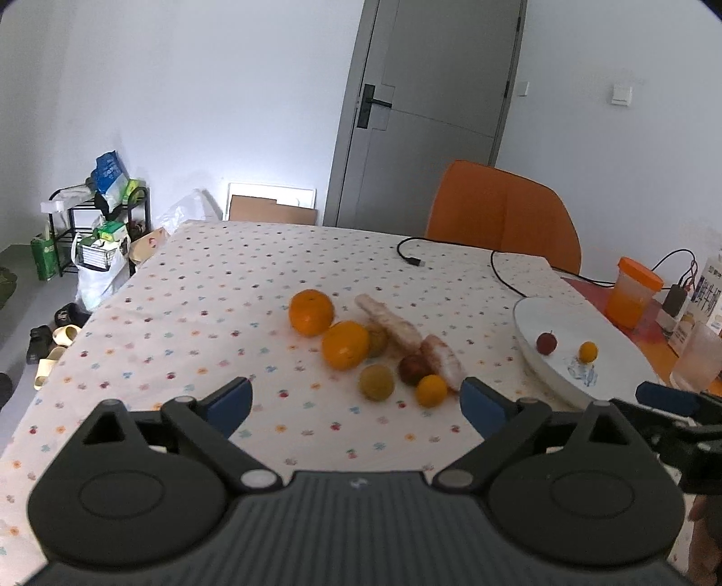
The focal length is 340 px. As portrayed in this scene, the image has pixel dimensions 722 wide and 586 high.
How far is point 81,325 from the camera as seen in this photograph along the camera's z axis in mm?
1163

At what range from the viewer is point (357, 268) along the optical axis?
0.441 meters

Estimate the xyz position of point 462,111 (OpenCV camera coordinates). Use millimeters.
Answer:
(546, -1015, 1533)

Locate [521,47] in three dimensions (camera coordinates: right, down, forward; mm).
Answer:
(907, -1427, 1314)

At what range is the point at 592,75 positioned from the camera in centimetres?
88.7

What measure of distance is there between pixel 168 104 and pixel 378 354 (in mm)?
1791

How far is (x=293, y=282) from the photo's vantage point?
1.262 feet

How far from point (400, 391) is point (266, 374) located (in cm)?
10.7

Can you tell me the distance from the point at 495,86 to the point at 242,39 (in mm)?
1359

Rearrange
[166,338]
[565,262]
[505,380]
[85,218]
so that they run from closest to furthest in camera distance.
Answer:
[166,338], [505,380], [565,262], [85,218]

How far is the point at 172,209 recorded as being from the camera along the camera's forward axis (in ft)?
4.600

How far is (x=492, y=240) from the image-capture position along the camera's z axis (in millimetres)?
815

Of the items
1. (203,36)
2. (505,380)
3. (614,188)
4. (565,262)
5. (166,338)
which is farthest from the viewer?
(203,36)

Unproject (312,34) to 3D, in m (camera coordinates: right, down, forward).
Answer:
(-0.237, -1.317, 1.263)

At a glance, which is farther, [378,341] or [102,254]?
[102,254]

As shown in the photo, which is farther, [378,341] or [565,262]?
[565,262]

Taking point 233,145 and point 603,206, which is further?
point 233,145

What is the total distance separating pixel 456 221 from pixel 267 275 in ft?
1.701

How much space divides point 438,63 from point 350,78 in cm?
47.0

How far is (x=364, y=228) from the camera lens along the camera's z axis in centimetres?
180.4

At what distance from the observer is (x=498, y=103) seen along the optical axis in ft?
4.989

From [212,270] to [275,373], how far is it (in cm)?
18.7

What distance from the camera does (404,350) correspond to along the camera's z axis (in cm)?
28.6
